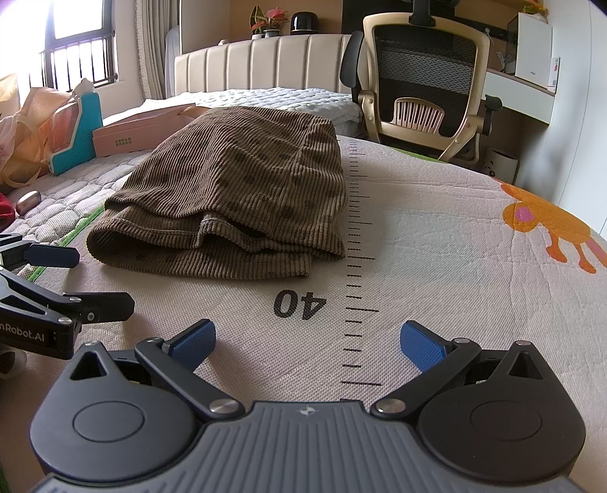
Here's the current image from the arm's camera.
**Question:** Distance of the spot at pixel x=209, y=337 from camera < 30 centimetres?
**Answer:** yes

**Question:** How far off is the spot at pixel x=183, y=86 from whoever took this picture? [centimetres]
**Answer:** around 161.4 centimetres

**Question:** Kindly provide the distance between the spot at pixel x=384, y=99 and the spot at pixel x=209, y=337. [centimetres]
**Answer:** around 113.5 centimetres

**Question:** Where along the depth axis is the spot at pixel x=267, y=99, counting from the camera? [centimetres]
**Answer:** around 100.1 centimetres

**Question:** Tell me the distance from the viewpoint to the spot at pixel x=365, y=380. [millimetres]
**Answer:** around 131 millimetres

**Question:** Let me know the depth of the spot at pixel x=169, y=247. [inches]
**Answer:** around 7.9 inches

